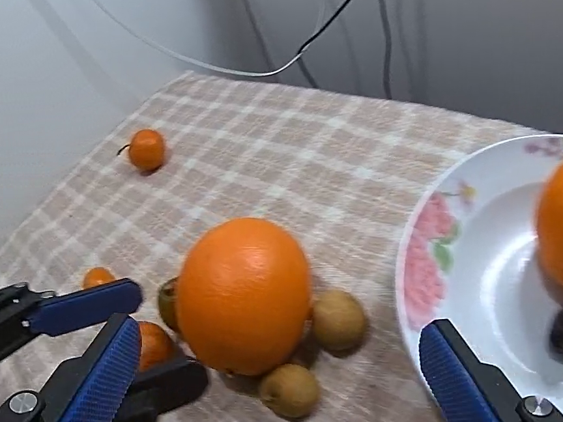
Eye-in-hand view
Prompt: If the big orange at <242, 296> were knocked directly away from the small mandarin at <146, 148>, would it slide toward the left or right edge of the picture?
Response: Right

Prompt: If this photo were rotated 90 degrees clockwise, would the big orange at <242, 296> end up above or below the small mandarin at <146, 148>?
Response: Below

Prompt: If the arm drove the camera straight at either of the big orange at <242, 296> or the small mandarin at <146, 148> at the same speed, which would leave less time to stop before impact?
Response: The big orange

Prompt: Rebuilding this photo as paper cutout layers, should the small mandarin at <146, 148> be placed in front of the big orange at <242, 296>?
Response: No

